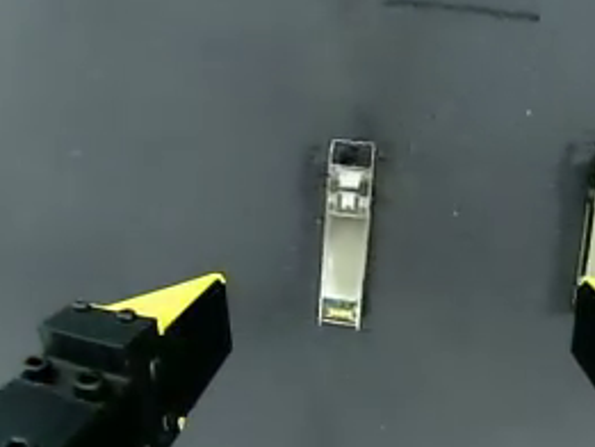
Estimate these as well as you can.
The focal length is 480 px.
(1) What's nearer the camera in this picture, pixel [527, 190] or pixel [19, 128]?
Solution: It looks like pixel [527, 190] is nearer.
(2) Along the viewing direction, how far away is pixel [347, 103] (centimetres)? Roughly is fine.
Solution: 15 cm from the camera.
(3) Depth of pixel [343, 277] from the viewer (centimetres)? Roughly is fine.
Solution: Pixel [343, 277] sits about 16 cm away.
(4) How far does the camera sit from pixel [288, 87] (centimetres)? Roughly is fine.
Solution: The depth is 16 cm.
